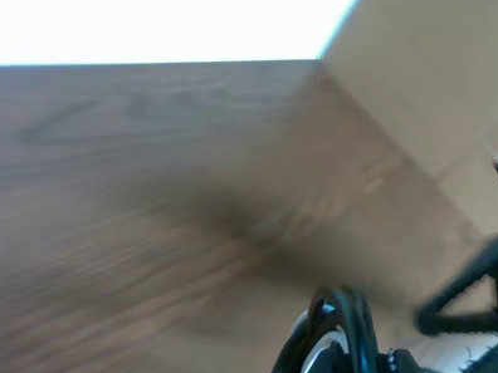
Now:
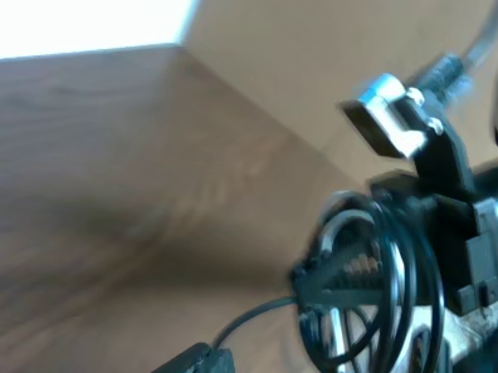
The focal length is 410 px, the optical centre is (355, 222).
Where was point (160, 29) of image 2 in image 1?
[306, 46]
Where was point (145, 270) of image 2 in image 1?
[262, 267]
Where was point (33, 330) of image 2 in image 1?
[166, 303]
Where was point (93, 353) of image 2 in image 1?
[209, 335]
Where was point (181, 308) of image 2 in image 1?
[287, 309]
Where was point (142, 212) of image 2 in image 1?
[267, 212]
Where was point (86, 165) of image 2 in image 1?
[228, 161]
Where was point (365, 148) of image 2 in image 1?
[480, 183]
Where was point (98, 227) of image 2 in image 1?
[230, 220]
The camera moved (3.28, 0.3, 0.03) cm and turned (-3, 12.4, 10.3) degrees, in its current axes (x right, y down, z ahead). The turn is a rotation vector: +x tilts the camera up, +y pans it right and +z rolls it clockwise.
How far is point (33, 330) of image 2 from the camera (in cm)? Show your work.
Match in image 1: (166, 303)
Lens distortion: too large to triangulate
Estimated depth ≈ 35.9 cm
